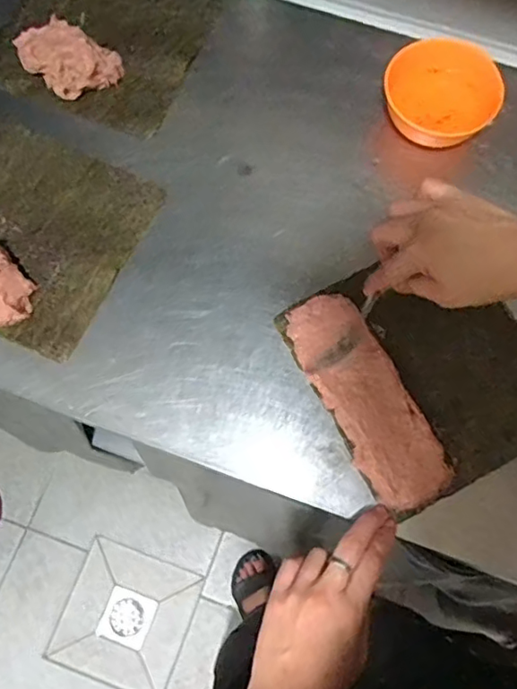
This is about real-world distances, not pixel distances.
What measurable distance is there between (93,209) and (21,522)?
2.934 ft

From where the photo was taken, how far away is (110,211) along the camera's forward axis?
533mm

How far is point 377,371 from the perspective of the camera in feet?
1.55

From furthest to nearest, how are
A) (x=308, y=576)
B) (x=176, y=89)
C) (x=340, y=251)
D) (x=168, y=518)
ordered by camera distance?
(x=168, y=518) > (x=176, y=89) > (x=340, y=251) > (x=308, y=576)

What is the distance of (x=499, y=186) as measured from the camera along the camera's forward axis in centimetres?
55.4

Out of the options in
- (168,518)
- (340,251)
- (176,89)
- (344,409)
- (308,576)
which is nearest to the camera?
(308,576)

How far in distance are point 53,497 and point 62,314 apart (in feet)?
2.74

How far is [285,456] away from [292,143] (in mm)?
302

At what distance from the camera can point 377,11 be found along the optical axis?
0.62 m

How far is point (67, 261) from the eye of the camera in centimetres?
51.4

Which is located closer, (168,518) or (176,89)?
(176,89)

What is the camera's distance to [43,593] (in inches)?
45.76

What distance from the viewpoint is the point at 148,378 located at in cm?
48.7

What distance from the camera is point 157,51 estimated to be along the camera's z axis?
1.967ft

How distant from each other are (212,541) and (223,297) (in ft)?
2.69

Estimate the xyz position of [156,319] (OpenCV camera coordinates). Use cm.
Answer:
(-8.9, -2.2, 50.3)

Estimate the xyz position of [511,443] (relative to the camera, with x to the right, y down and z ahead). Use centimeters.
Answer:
(20.8, 8.1, 47.2)

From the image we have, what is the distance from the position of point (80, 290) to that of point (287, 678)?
34.5cm

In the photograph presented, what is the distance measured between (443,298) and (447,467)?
14.5 centimetres

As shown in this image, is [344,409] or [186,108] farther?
[186,108]

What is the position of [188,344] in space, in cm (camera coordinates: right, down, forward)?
(-6.0, 0.0, 49.6)

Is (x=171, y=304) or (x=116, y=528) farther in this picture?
(x=116, y=528)

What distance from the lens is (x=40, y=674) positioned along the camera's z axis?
1.12 m
